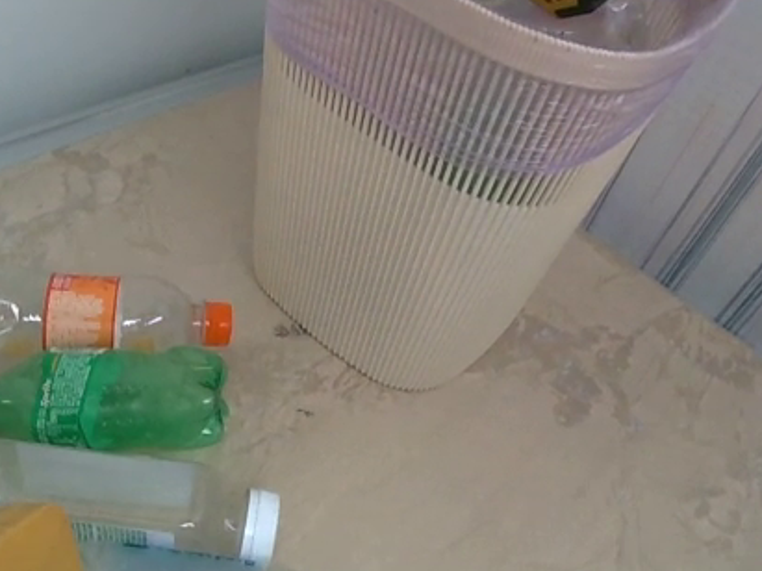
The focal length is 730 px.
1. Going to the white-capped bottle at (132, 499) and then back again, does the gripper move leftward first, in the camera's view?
Yes
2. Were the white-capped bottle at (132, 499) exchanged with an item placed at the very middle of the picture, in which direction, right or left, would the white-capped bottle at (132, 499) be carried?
Right
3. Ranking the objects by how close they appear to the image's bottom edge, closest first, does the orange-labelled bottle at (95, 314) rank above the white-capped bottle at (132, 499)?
No
